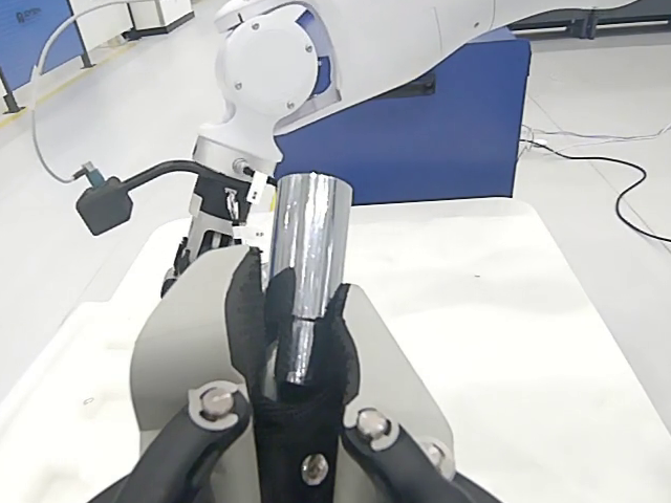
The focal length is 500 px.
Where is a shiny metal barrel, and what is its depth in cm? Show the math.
Pixel: (309, 243)
Edge pixels: (294, 381), (316, 173)
Size in the image = √((316 − 294)² + (381 − 173)²) = 209 px
Physical size ≈ 5.5 cm
Depth = focal length × physical size / size in the image = 500 × 5.5 / 209 = 13.2 cm
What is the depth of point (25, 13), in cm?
421.8
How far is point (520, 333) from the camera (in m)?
0.53
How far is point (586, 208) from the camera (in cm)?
189.7
